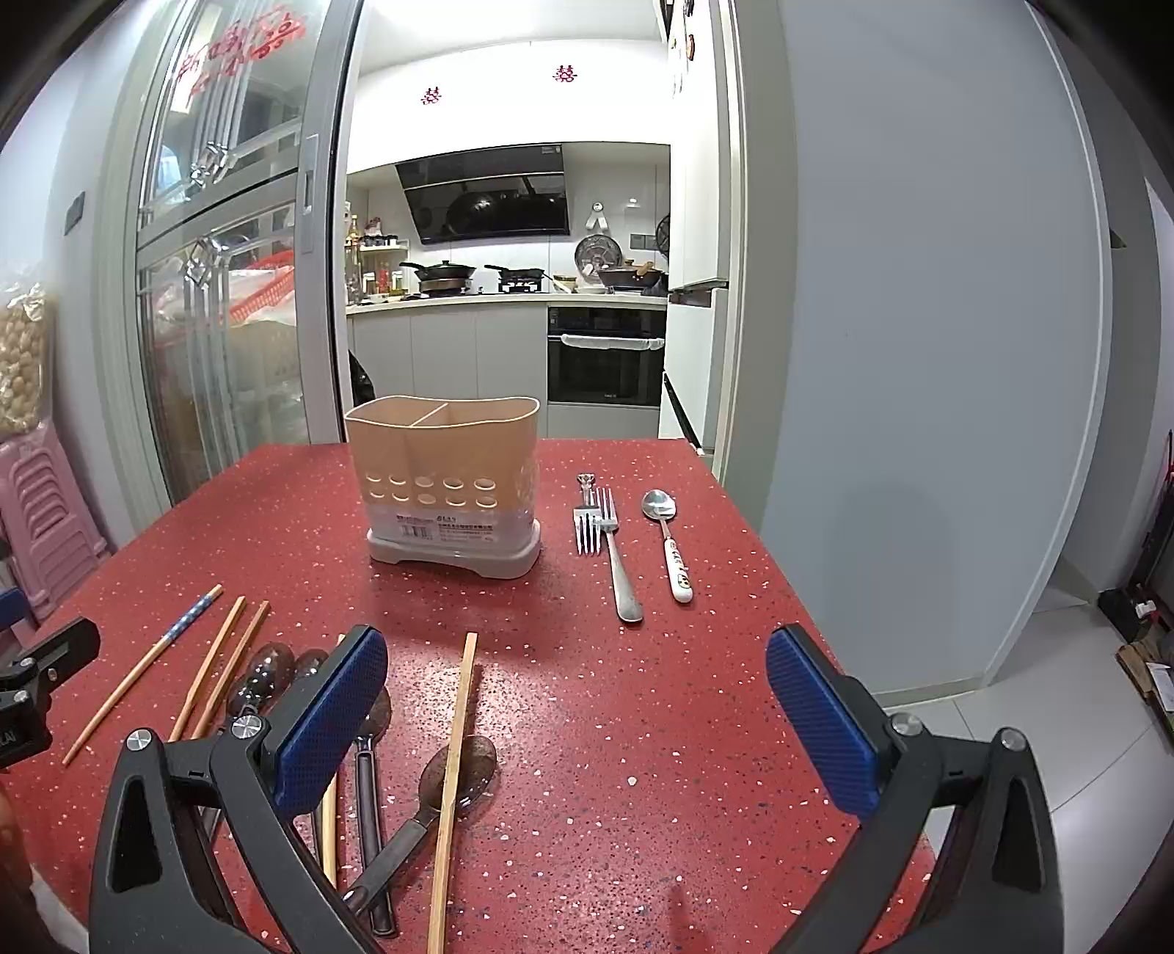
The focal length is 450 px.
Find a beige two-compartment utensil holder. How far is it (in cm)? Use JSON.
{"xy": [447, 483], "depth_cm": 32.9}
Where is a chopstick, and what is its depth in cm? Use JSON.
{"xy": [456, 764], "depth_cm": 18.8}
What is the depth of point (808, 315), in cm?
47.7
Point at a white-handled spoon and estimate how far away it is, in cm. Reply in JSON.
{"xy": [668, 543], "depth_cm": 39.1}
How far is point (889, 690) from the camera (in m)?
0.740
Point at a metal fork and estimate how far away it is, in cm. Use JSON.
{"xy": [613, 543], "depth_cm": 40.4}
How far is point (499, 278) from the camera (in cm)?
208.5
